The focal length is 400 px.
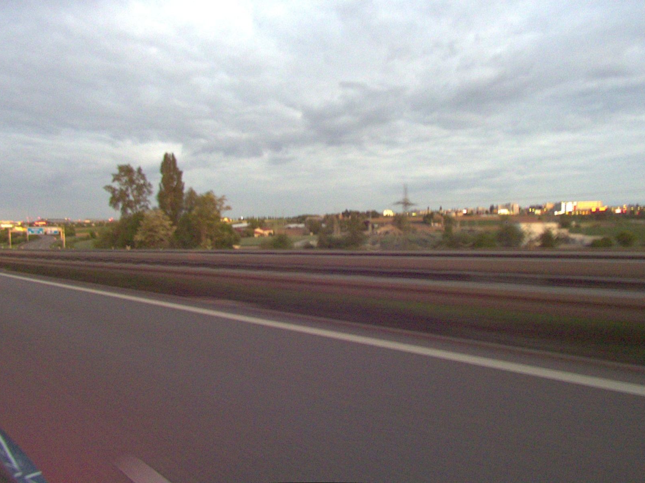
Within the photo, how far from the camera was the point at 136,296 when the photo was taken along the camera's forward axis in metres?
12.1

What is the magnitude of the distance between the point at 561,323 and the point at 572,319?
162mm

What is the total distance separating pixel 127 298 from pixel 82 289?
426 centimetres

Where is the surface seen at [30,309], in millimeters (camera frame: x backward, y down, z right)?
(-9875, 1630, -7223)

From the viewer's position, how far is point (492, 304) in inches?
236

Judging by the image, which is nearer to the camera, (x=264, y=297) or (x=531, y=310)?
(x=531, y=310)

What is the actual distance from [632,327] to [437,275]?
465 cm

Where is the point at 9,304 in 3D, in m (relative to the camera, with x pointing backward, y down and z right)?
(-10.67, 1.63, -8.36)

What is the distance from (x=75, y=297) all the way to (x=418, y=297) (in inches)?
411

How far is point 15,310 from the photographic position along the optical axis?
31.8 ft

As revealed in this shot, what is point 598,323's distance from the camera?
632 cm

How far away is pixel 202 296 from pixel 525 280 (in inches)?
321

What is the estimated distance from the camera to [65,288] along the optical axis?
1468 centimetres

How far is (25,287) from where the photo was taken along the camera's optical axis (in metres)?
15.7

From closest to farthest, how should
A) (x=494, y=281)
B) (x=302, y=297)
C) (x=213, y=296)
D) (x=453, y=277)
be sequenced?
(x=494, y=281) → (x=453, y=277) → (x=302, y=297) → (x=213, y=296)

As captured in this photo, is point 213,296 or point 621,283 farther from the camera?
point 213,296

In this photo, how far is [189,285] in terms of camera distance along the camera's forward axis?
41.6 feet

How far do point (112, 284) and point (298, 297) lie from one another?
8.63 metres

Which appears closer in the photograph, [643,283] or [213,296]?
[643,283]

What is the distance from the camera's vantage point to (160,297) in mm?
11531

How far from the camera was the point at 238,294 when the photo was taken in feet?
37.2

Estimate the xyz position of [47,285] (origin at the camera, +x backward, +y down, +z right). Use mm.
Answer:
(-16214, 1712, -11130)

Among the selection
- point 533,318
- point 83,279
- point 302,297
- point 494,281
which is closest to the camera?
point 533,318
